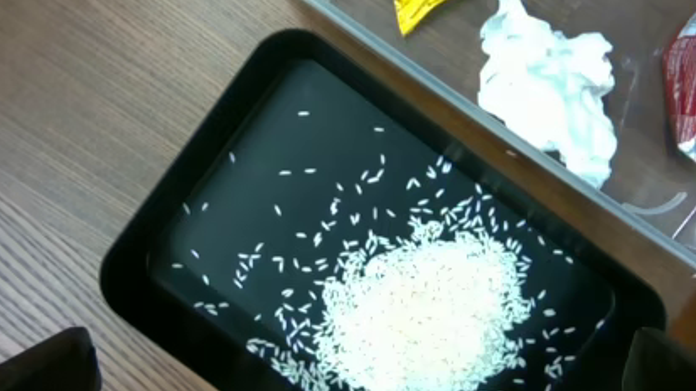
The distance from the camera to the point at (12, 142) is 342 millimetres.
The distance from the camera to the point at (101, 105) is 337 millimetres.
The distance from the camera to the point at (317, 316) is 341 millimetres.
The distance from the camera to the point at (179, 251) is 342 millimetres.
The distance from the camera to the point at (558, 69) is 288 millimetres.
The distance from the camera to the point at (211, 51) is 331 millimetres.
From where the picture was taken, the point at (342, 312) is about 339 millimetres away.
